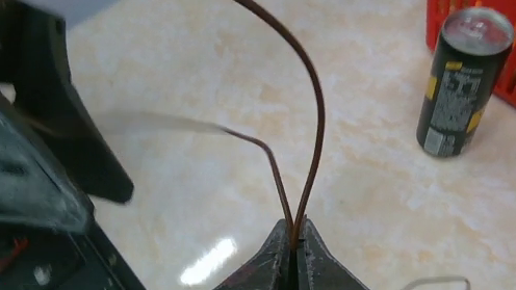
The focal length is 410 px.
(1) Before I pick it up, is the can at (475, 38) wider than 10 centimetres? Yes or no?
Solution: No.
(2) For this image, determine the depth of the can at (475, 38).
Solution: 31.5 centimetres.
